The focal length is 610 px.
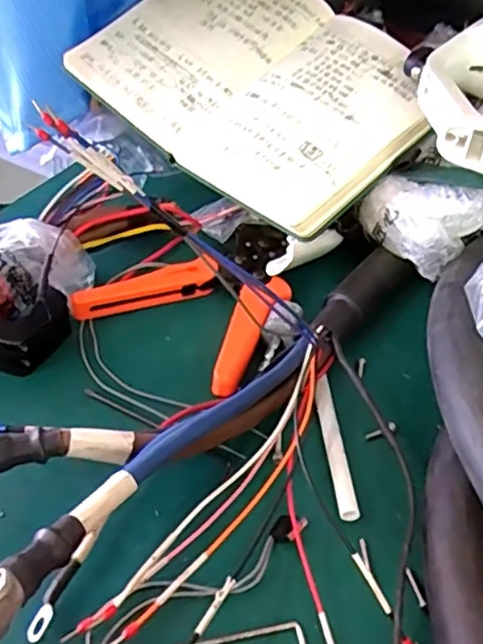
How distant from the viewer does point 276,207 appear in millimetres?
442

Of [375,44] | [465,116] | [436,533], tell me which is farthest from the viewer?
[375,44]

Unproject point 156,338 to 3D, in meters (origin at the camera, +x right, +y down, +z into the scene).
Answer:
(-0.058, 0.011, 0.420)

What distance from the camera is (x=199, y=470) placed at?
355 millimetres

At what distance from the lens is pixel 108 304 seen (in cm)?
42.4

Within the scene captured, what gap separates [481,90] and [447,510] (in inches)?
13.48

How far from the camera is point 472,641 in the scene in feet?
0.890

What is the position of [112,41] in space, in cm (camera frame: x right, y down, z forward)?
(-11.5, -24.9, 53.4)

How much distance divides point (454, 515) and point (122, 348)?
226mm

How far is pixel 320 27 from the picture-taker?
539 millimetres

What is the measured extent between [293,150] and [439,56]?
131 mm

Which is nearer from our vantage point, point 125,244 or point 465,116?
point 465,116

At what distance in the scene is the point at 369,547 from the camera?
0.329 metres

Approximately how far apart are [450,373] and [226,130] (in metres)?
0.260

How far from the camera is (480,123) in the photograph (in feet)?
1.315

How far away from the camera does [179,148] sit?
0.498 m

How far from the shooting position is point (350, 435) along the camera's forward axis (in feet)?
1.239

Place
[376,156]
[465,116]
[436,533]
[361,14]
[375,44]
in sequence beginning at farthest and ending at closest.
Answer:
[361,14]
[375,44]
[376,156]
[465,116]
[436,533]

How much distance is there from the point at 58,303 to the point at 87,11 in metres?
0.337

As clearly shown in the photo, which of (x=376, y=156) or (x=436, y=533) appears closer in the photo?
(x=436, y=533)

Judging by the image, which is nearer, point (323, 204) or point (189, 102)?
point (323, 204)

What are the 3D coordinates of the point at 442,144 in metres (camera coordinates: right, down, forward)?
(0.135, -0.120, 0.411)

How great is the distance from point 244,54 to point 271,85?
2.03 inches
